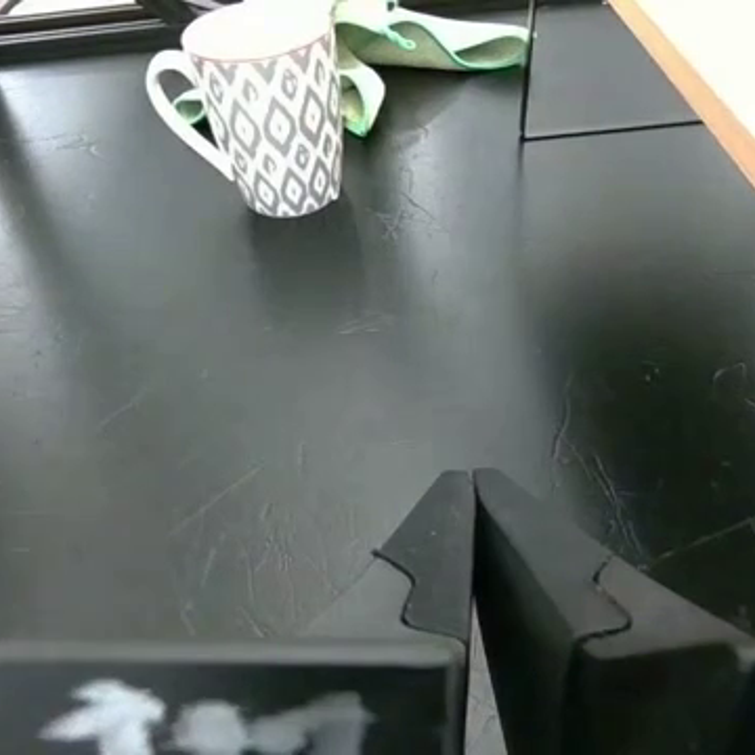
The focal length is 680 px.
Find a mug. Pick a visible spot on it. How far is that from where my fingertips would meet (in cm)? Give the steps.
Where the fingertips would meet: at (466, 496), depth ≈ 10.9 cm
Mug: at (256, 59), depth ≈ 35.1 cm
Forward = object depth - fingertip depth = 35.1 - 10.9 = 24.2 cm
Right of the fingertips ≈ -8.5 cm
Down from the fingertips ≈ -18.5 cm
Total distance = √(forward² + right² + down²) = √(24.2² + (-8.5)² + (-18.5)²) = 31.6 cm
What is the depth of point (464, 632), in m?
0.06
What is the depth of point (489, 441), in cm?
30.0
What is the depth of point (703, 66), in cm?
21.9
